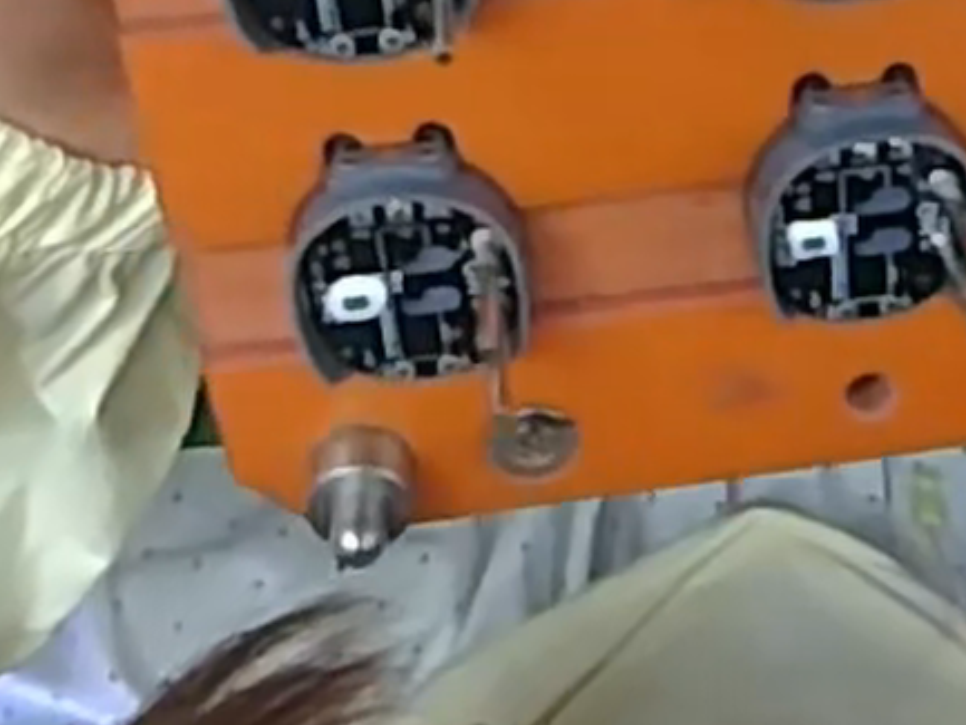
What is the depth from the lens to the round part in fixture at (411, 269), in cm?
19.2
